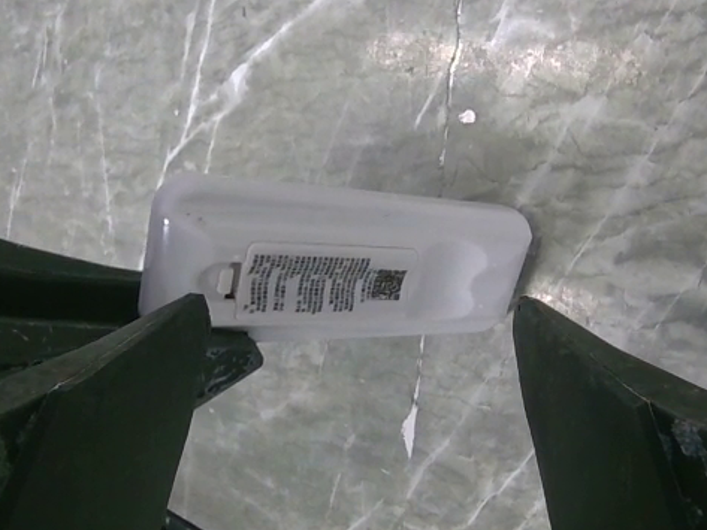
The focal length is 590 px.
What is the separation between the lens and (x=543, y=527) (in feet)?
0.784

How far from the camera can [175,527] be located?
373 mm

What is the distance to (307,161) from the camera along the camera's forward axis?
0.271 metres

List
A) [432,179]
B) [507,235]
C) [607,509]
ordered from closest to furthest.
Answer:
[607,509] → [507,235] → [432,179]

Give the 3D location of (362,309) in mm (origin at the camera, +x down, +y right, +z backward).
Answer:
(14, 3, -184)

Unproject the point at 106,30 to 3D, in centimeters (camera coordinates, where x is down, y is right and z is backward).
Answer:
(-13.3, -14.0, -33.1)

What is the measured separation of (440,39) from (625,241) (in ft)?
0.341

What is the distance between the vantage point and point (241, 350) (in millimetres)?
170

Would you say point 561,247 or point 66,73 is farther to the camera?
point 66,73

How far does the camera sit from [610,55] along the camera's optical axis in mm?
193

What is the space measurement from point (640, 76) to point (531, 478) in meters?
0.159

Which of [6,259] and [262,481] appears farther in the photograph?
[262,481]

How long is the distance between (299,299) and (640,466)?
0.110 metres

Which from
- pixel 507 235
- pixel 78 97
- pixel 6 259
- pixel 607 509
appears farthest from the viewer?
pixel 78 97

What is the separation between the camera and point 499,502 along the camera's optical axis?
24.8 cm

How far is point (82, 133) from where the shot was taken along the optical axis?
35.8 centimetres

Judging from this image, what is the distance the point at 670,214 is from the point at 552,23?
0.257 feet

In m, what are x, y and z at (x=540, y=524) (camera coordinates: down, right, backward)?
(0.105, 0.076, -0.239)

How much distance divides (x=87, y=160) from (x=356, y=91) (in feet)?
0.648

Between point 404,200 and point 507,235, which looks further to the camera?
point 507,235

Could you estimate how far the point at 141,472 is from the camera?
11.2cm

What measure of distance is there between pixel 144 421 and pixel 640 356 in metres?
0.169

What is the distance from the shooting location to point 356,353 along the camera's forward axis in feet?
0.902
